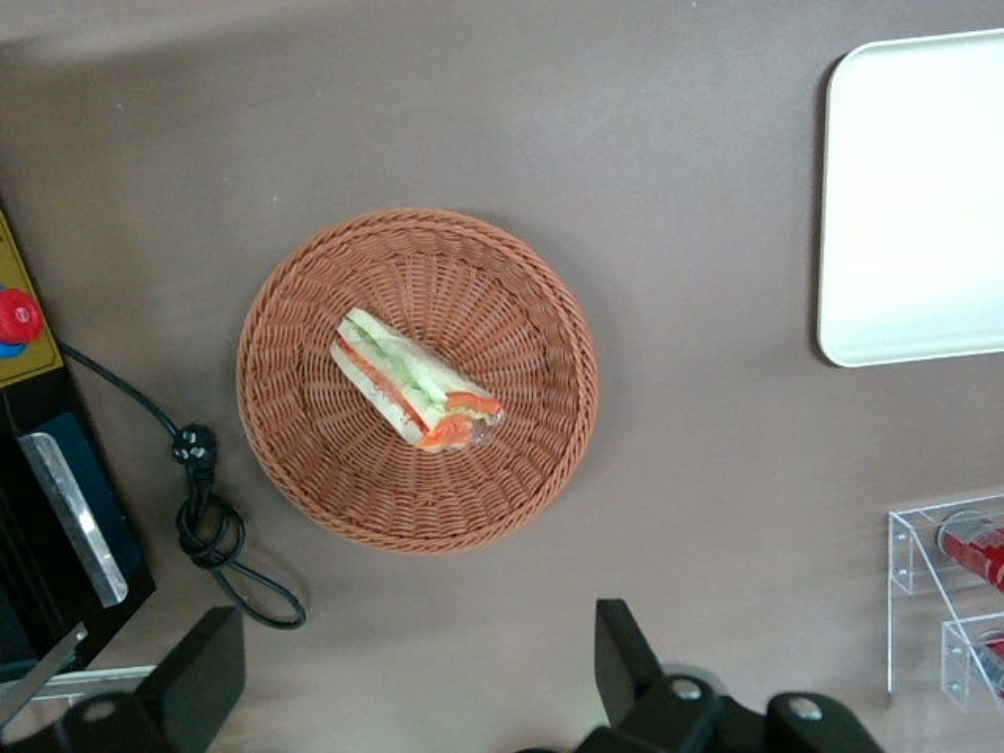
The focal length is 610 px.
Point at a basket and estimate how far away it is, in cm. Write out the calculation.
Location: (451, 281)
Opposite edges: (237, 381), (596, 381)
Span in pixels = 596 − 237 = 359 px
Real span ≈ 29.0 cm
Distance from the camera = focal length × real span ÷ span in pixels = 610 × 29.0 ÷ 359 = 49.3 cm
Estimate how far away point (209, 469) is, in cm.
54.7
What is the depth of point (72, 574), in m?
0.47
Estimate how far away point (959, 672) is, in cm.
63.8
